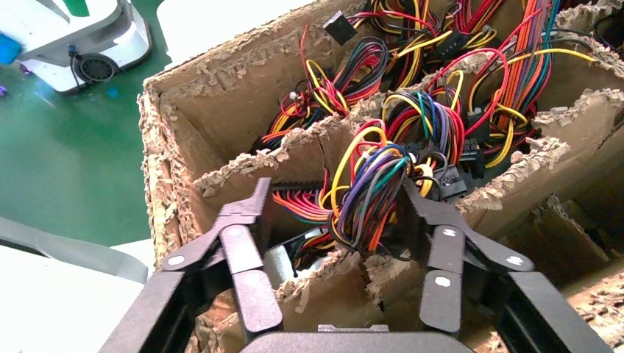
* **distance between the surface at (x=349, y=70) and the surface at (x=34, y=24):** 185.8 cm
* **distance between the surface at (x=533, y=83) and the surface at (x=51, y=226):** 178.4 cm
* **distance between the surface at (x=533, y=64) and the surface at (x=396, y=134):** 9.9 cm
